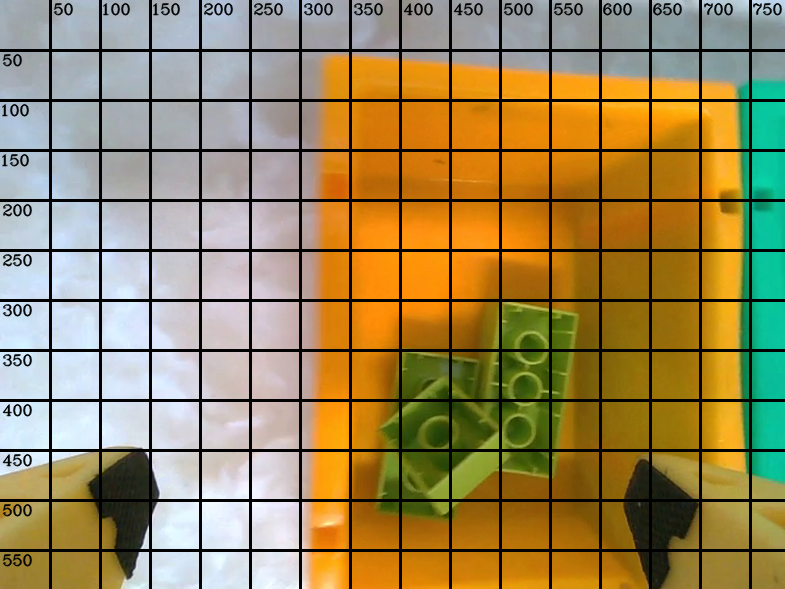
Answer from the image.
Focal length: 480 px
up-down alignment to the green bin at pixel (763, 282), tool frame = 1.6 cm up
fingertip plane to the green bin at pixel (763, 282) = 5.7 cm
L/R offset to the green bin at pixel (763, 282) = 10.8 cm right
